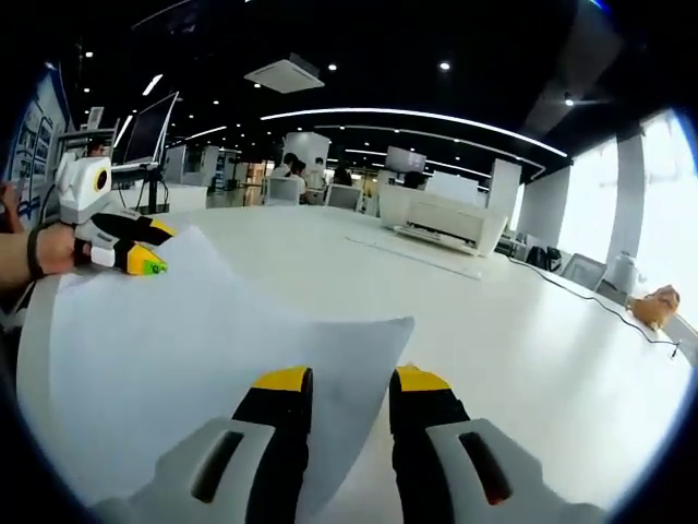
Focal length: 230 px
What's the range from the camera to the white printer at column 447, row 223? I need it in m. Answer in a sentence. The depth of the white printer at column 447, row 223 is 0.677m.
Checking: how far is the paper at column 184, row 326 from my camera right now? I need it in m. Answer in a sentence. From the lens, the paper at column 184, row 326 is about 0.126m away.
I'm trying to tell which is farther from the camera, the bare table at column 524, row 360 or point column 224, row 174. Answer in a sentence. Between point column 224, row 174 and the bare table at column 524, row 360, the one that lies farther from the camera is point column 224, row 174.
